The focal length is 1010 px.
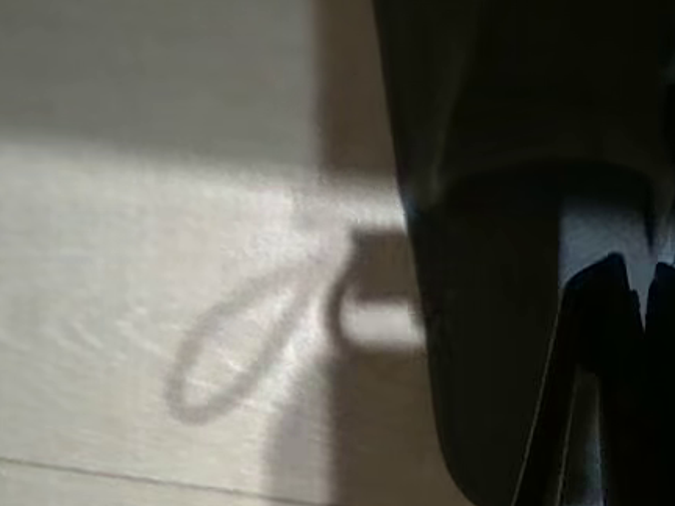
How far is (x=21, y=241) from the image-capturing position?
1.290 feet

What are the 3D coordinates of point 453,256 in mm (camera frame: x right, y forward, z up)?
(40, 344, -1)

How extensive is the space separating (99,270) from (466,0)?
0.16m

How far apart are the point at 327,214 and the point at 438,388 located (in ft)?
0.24

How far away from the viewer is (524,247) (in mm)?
329

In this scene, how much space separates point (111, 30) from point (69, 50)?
17mm

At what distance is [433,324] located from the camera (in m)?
0.35

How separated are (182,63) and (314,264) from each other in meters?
0.08

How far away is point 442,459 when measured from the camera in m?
0.37

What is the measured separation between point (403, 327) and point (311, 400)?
0.146 feet

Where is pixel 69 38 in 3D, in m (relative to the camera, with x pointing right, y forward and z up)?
(-0.086, 0.375, 0.071)

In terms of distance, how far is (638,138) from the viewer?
0.31 metres

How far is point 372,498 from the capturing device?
1.243ft

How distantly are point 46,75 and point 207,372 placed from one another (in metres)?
0.12

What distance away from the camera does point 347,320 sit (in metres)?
0.37

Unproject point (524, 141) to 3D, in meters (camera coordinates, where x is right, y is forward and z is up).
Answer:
(0.060, 0.322, 0.036)

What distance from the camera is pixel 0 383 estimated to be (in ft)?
1.33

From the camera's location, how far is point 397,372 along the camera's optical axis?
1.209ft
